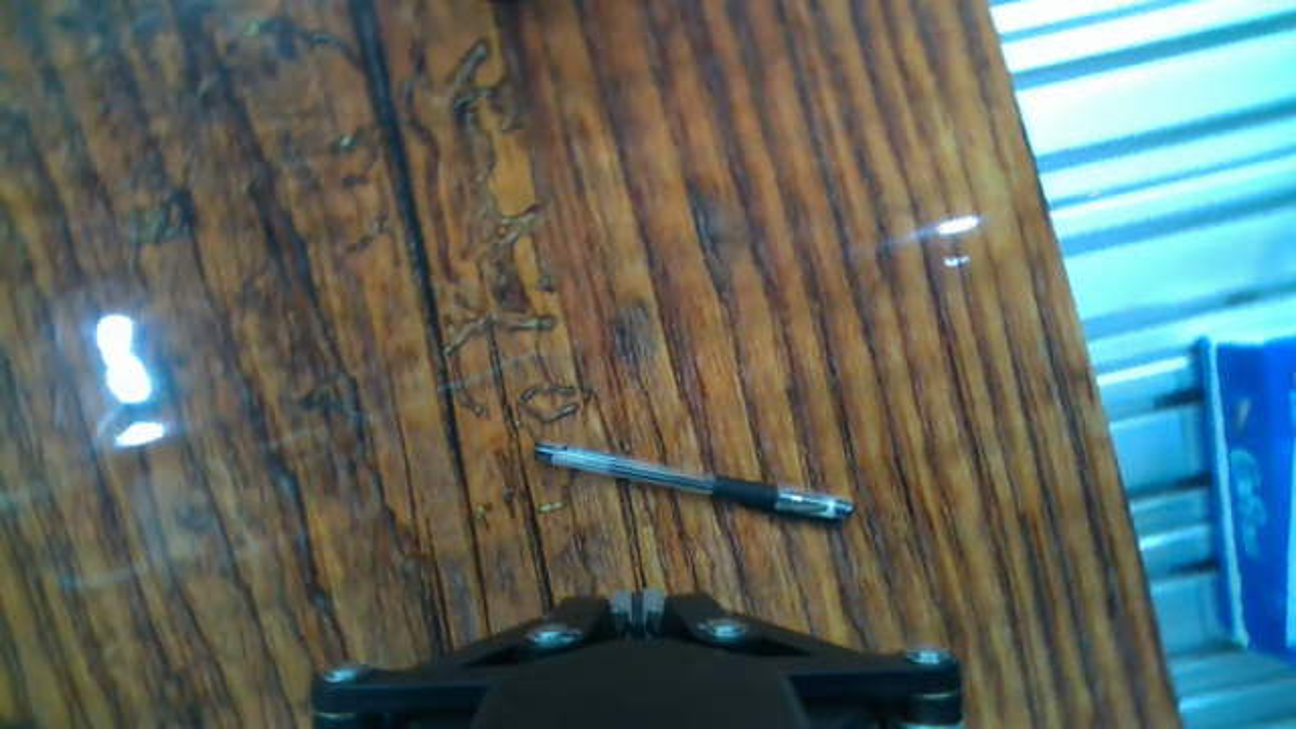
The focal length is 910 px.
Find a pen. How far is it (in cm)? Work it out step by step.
Pixel: (780, 499)
Opposite edges: (534, 454), (851, 513)
Apparent size = √((851 - 534)² + (513 - 454)²) = 322 px
Physical size ≈ 14.7 cm
Distance from the camera = focal length · physical size / apparent size = 910 · 14.7 / 322 = 41.5 cm
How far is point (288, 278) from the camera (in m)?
0.416
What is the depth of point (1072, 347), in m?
0.429
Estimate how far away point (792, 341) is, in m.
0.425
